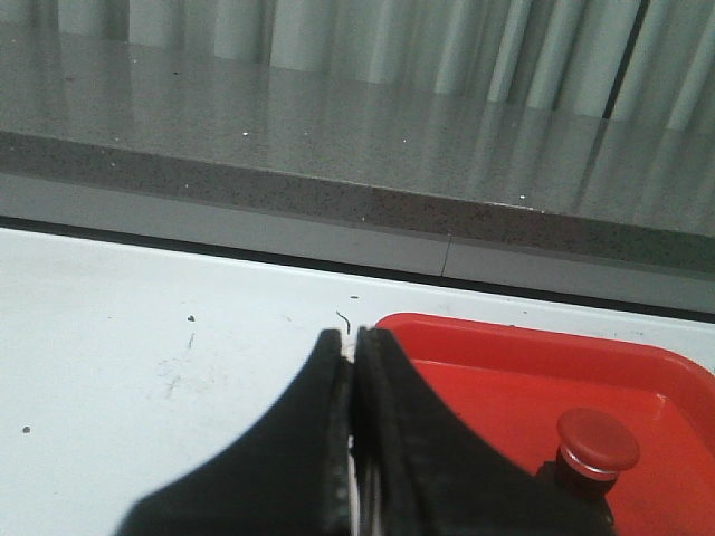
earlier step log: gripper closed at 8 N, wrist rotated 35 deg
Q: Tell me: point [637, 210] or the red button @ [596, 444], which is nearer the camera? Format: JSON
A: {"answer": "red button @ [596, 444]"}
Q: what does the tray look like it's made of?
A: It looks like smooth plastic.
Q: is point [174, 350] more distant from the lens than point [132, 478]
Format: JSON
A: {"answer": true}
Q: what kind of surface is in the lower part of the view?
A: It's a white surface with a few small dark specks and marks.
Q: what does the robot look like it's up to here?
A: Possibly picking or placing an item
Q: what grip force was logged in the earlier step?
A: The logged grip force was 8 N.
